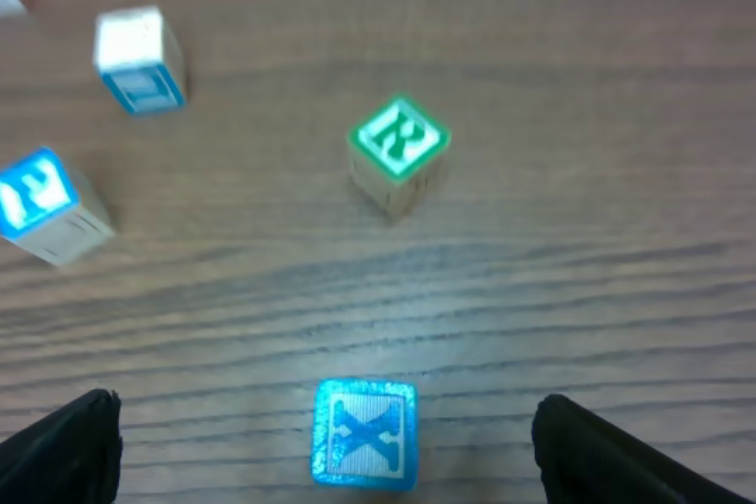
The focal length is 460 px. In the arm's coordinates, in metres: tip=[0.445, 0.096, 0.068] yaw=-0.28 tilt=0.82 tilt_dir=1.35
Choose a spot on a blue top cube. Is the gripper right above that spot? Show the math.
Blue top cube: pixel (364, 457)
Spot straight below the gripper: (348, 421)
Offset right in the image ≈ 0.004 m
Offset up in the image ≈ -0.010 m
Image right, in the arm's axes = (cos(yaw), sin(yaw)) = (cos(-0.28), sin(-0.28)) = (0.961, -0.276)
Image up, in the arm's axes = (-sin(yaw), cos(yaw)) = (0.276, 0.961)
Move = offset right × image right + offset up × image up = 0.004 × (0.961, -0.276) + (-0.010) × (0.276, 0.961) = (0.001, -0.011) m
Target = tip + move = (0.445, 0.096) + (0.001, -0.011) = (0.446, 0.085) m
Length of the move = √(0.001² + (-0.011)²) = 0.011 m
Lined up (within 0.02 m)? 0.011 < 0.02, so yes
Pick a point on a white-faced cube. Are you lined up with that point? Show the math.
White-faced cube: pixel (51, 214)
Spot straight below the gripper: (348, 421)
Offset right in the image ≈ -0.112 m
Offset up in the image ≈ 0.071 m
Image right, in the arm's axes = (cos(yaw), sin(yaw)) = (cos(-0.28), sin(-0.28)) = (0.961, -0.276)
Image up, in the arm's axes = (-sin(yaw), cos(yaw)) = (0.276, 0.961)
Move = offset right × image right + offset up × image up = -0.112 × (0.961, -0.276) + 0.071 × (0.276, 0.961) = (-0.088, 0.099) m
Target = tip + move = (0.445, 0.096) + (-0.088, 0.099) = (0.357, 0.195) m
Length of the move = √((-0.088)² + 0.099²) = 0.132 m
Lined up (within 0.02 m)? 0.132 ≥ 0.02, so no
